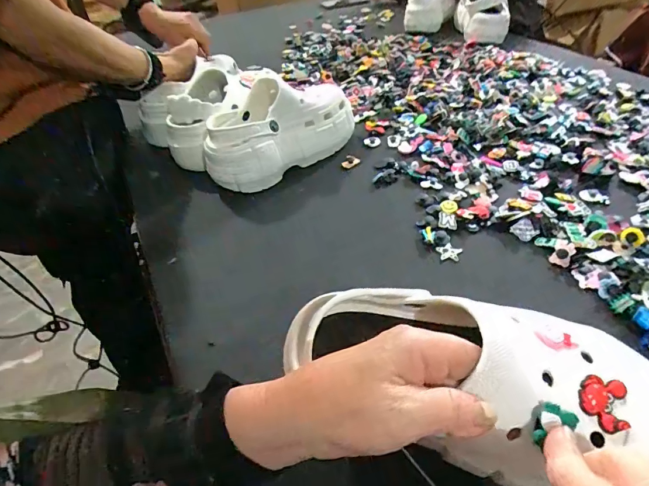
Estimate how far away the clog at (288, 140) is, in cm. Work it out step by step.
Edge pixels: (204, 165), (343, 92)
True size ~ 22.9 cm
Apparent size = sqrt((343 - 204)**2 + (165 - 92)**2) = 157 px
Focal length ~ 400 px
Distance from the camera = focal length * true size / apparent size = 400 * 22.9 / 157 = 58.3 cm
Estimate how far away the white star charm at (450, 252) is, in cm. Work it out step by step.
Edge pixels: (435, 249), (462, 249)
True size ~ 3.0 cm
Apparent size = 462 - 435 = 27 px
Distance from the camera = focal length * true size / apparent size = 400 * 3.0 / 27 = 44.4 cm
